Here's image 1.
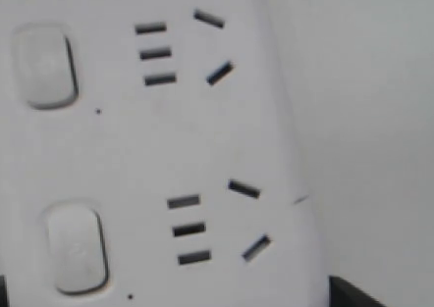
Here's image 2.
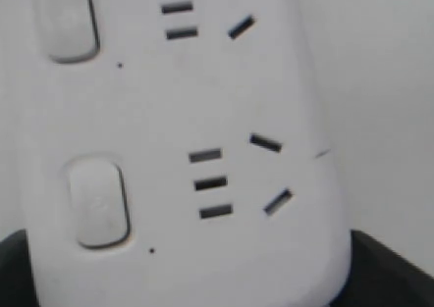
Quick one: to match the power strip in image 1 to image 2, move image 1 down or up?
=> Up
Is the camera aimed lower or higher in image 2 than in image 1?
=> Lower
